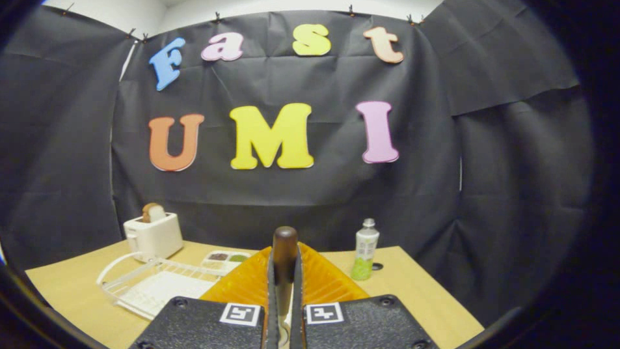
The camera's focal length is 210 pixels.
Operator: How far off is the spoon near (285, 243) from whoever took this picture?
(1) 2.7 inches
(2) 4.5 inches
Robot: (2)
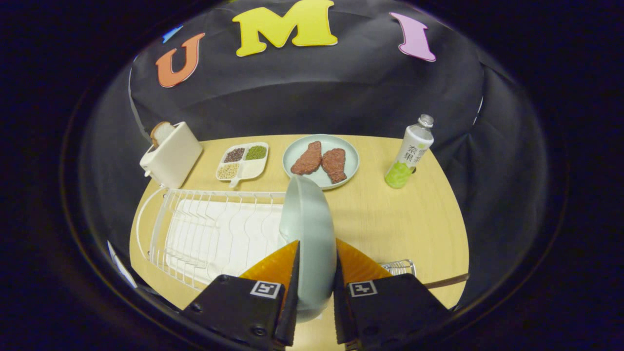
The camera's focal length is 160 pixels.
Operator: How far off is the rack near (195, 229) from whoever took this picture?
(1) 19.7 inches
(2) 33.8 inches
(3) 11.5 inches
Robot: (3)
